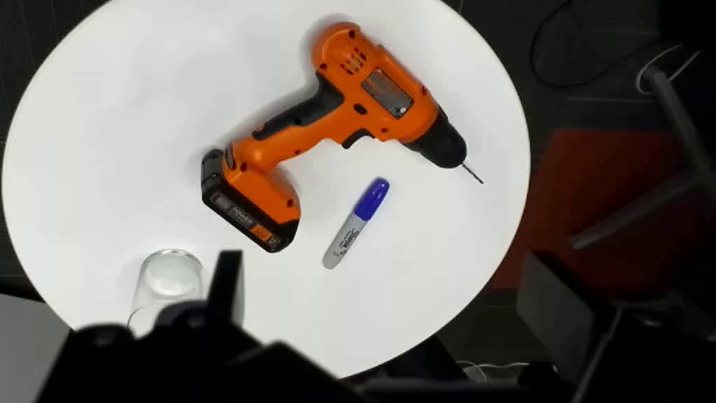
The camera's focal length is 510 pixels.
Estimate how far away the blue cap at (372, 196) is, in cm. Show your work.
True span ≈ 5.1 cm
Edges: (359, 217), (384, 179)
Span in pixels = √((384 − 359)² + (217 − 179)²) = 45 px
Distance = focal length × true span ÷ span in pixels = 510 × 5.1 ÷ 45 = 57.8 cm
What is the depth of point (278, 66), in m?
0.493
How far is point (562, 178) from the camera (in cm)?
160.1
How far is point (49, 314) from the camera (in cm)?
149.9
